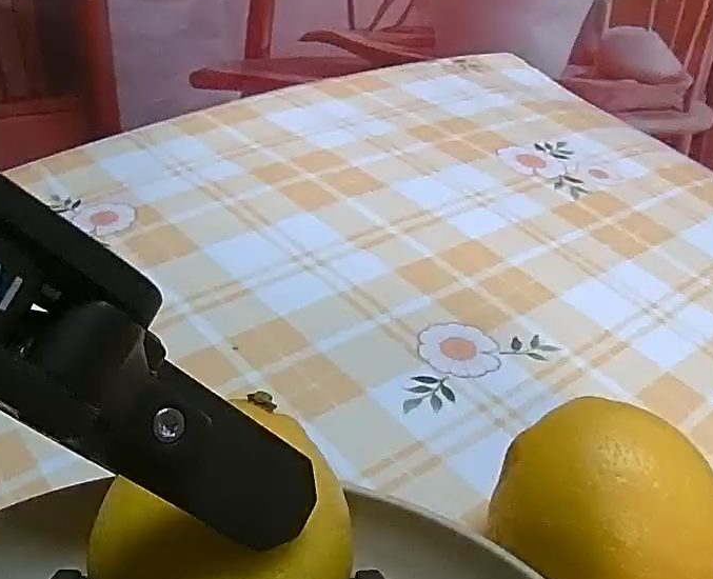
Operator: checking depth order, the surface at 10,471 or the surface at 688,264 nearer the camera?
Robot: The surface at 10,471
Operator: Distance from camera: which is greater, the surface at 707,517 or the surface at 224,232?
Robot: The surface at 224,232
Operator: How far off is the surface at 660,173 from whoever took this picture? In cm, please.
Robot: 43.8 cm
Operator: dist the surface at 224,232 to the surface at 106,151? In cm, please.
Robot: 11.0 cm
Operator: Work out how far the surface at 106,151 is from the camera's viewpoint. In cm, please.
Robot: 39.9 cm
Operator: Tell me how far into the scene the surface at 279,44 sits, measured from the camera. In cm, please.
Robot: 61.5 cm
